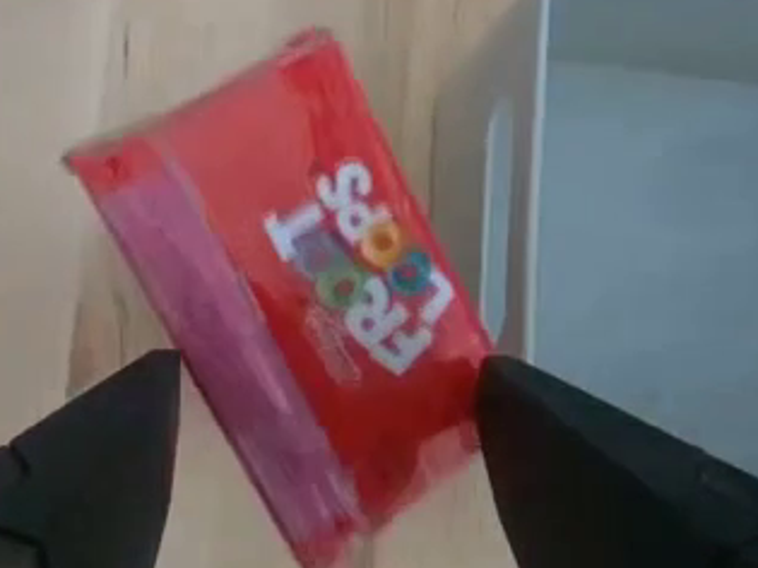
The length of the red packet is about 6.2 centimeters.
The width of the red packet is 3.8 centimeters.
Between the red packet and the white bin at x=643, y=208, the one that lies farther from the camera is the white bin.
